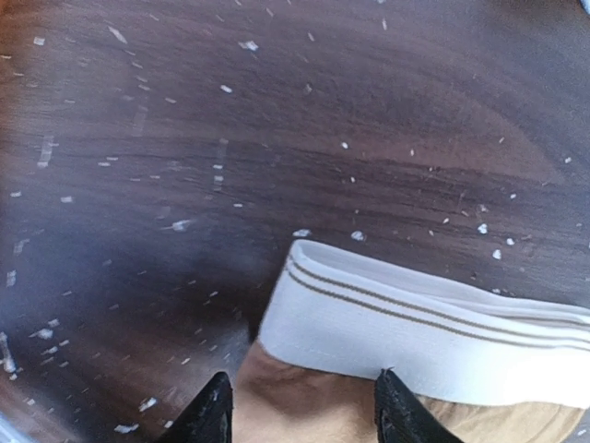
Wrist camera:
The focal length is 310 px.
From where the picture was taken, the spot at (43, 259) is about 11.6cm away.
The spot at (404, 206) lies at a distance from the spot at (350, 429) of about 8.5cm.
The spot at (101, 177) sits 10.8cm from the camera.
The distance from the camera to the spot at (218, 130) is 10.2cm.
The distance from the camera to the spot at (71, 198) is 11.1cm.
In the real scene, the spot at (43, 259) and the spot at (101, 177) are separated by 5.8cm, point to point.
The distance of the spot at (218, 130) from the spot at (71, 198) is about 7.5cm.
